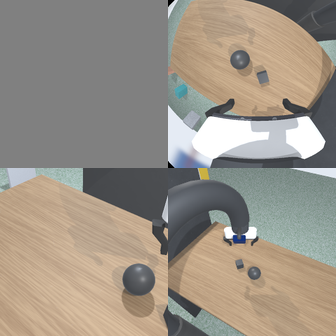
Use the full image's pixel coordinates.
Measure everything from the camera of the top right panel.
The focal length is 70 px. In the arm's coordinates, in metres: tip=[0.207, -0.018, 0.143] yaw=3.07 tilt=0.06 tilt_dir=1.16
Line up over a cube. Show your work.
Cube: pixel (262, 77)
Where the gripper would land: (259, 78)
Offset right in the image ≈ 0.012 m
Offset up in the image ≈ 0.005 m
Image right, in the arm's axes = (cos(yaw), sin(yaw)) = (cos(3.07), sin(3.07)) = (-0.997, 0.072)
Image up, in the arm's axes = (-sin(yaw), cos(yaw)) = (-0.072, -0.997)
Move = offset right × image right + offset up × image up = 0.012 × (-0.997, 0.072) + 0.005 × (-0.072, -0.997) = (-0.012, -0.004) m
New position = tip + move = (0.207, -0.018) + (-0.012, -0.004) = (0.195, -0.022) m
Distance to move = √((-0.012)² + (-0.004)²) = 0.013 m
Lined up before moving (within 0.02 m)? 0.013 < 0.02, so yes
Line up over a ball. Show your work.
Ball: pixel (239, 59)
Where the gripper would land: (259, 78)
Offset right in the image ≈ -0.056 m
Offset up in the image ≈ 0.067 m
Image right, in the arm's axes = (cos(yaw), sin(yaw)) = (cos(3.07), sin(3.07)) = (-0.997, 0.072)
Image up, in the arm's axes = (-sin(yaw), cos(yaw)) = (-0.072, -0.997)
Move = offset right × image right + offset up × image up = -0.056 × (-0.997, 0.072) + 0.067 × (-0.072, -0.997) = (0.051, -0.071) m
New position = tip + move = (0.207, -0.018) + (0.051, -0.071) = (0.258, -0.089) m
Distance to move = √(0.051² + (-0.071)²) = 0.087 m
Lined up before moving (within 0.02 m)? 0.087 ≥ 0.02, so no
